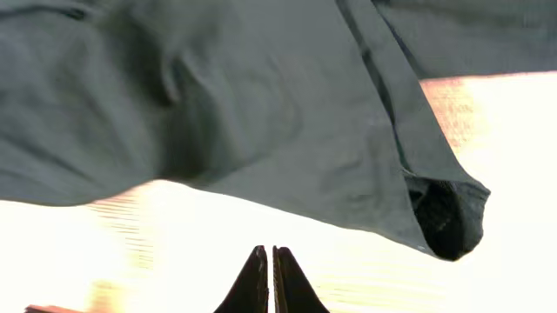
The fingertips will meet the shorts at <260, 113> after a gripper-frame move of 1 centimeter left, 1 centimeter up and 15 centimeters forward.
